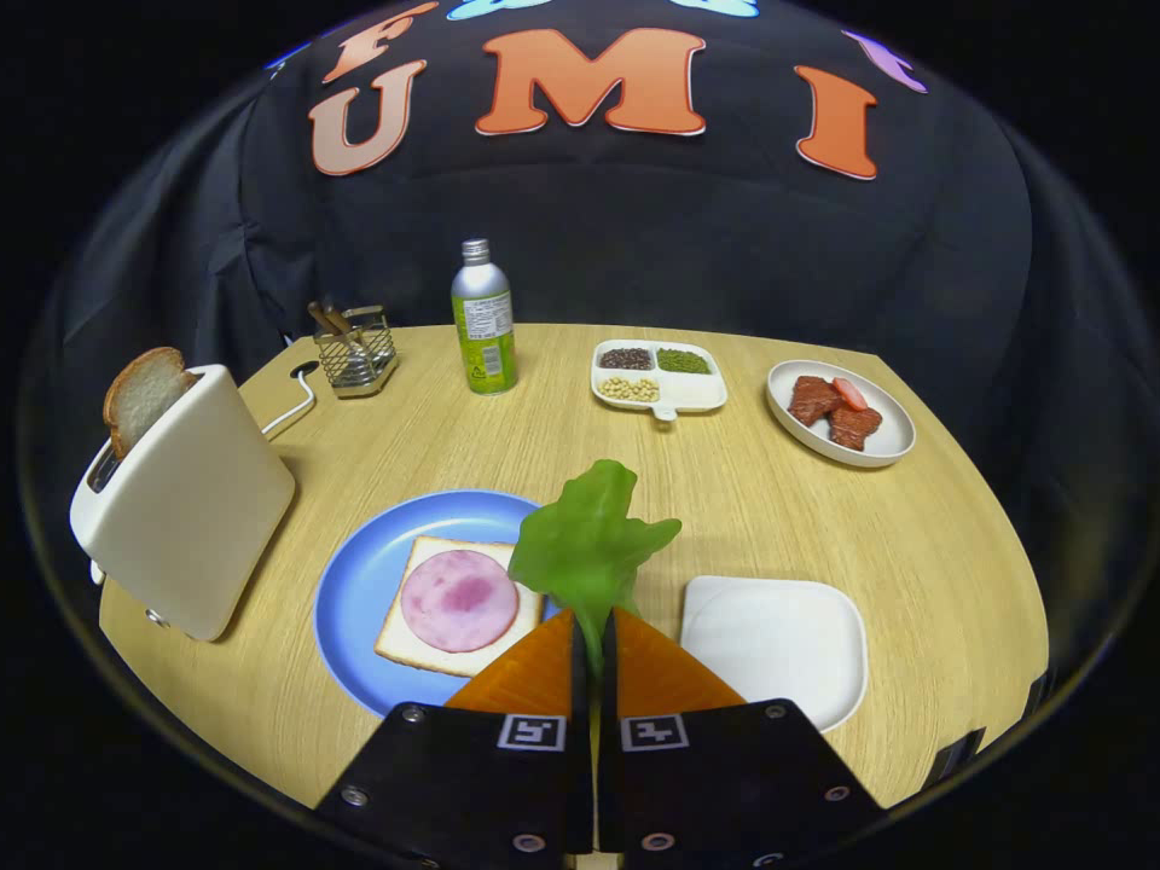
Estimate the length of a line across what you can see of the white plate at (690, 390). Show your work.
Actual size ≈ 16.4 cm
Edge pixels: (591, 373), (725, 387)
Size in the image = √((725 - 591)² + (387 - 373)²) = 135 px
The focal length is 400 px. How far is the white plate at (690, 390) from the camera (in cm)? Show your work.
Depth = focal length · actual size / size in the image = 400 · 16.4 / 135 = 48.6 cm
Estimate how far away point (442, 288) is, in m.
0.67
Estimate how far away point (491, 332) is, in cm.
39.4
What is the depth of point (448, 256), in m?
0.62
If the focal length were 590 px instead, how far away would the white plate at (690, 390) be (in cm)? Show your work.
Depth = focal length · actual size / size in the image = 590 · 16.4 / 135 = 71.7 cm
